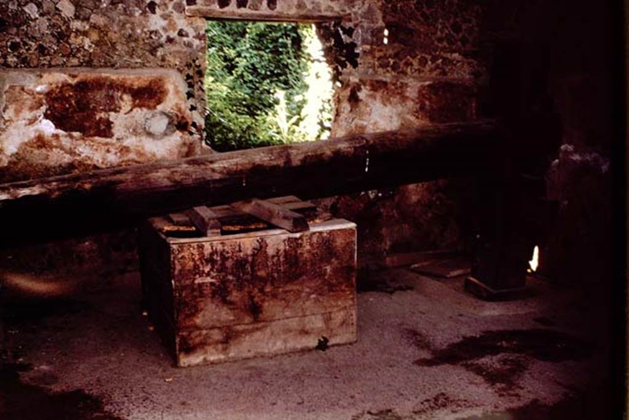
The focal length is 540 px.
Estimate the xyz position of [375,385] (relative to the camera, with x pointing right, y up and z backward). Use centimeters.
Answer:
(31, -90, -278)

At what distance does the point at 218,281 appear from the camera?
9.68ft

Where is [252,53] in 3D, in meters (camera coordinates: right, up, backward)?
(-0.98, 2.49, -8.63)

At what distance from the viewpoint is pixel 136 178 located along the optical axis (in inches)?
120

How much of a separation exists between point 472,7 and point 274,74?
414 cm

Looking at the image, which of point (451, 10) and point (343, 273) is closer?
point (343, 273)

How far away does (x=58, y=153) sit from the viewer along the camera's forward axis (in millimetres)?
4055

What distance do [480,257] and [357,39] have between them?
87.1 inches

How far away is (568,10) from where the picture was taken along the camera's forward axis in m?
4.23

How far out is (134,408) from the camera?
2.57m

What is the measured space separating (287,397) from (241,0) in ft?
10.4

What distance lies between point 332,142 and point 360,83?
65.3 inches

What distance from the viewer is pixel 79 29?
401 cm

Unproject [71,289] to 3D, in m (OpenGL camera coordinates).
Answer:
(-1.86, -0.61, -4.17)

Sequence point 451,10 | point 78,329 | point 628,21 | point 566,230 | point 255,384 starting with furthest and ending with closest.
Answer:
point 451,10 → point 566,230 → point 78,329 → point 255,384 → point 628,21

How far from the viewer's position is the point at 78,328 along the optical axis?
3512 millimetres

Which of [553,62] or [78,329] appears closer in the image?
[78,329]

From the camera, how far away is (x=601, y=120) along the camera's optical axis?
3934 mm

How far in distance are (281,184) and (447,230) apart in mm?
2461

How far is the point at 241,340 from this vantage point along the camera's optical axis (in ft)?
9.99

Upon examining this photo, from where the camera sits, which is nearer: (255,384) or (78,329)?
(255,384)

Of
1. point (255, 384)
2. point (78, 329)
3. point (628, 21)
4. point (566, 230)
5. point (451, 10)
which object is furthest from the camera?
point (451, 10)

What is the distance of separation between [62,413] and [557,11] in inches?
172
